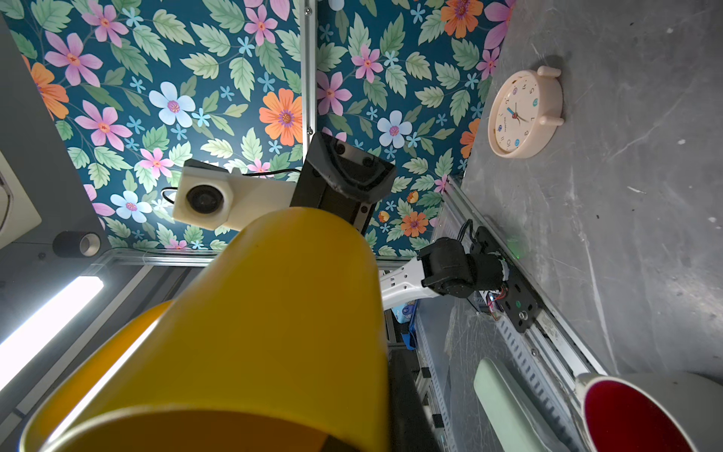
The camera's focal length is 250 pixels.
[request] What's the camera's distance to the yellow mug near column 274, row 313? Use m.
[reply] The yellow mug near column 274, row 313 sits about 0.066 m away.
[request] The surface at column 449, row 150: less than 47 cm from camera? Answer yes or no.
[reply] No.
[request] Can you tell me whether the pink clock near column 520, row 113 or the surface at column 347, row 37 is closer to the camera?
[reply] It's the pink clock near column 520, row 113.
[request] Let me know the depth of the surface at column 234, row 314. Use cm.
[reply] The depth is 6.5 cm.
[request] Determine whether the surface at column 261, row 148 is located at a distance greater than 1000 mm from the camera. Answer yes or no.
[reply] No.
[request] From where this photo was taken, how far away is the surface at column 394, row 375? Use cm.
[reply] It's 7.6 cm away.
